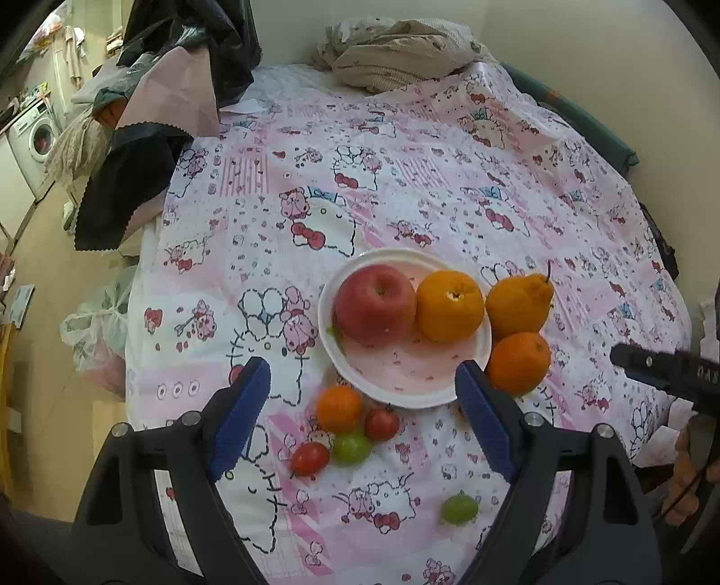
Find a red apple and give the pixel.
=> (375, 304)
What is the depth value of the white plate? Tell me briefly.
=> 27.7 centimeters.
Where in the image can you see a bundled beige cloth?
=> (401, 59)
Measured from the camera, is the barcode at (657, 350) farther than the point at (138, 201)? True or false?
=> No barcode in view, so I can't say.
